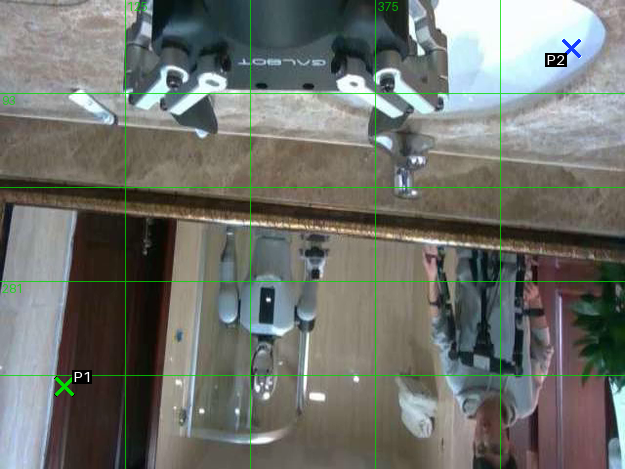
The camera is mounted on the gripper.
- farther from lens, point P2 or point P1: Point P1
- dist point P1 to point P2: 77.4cm
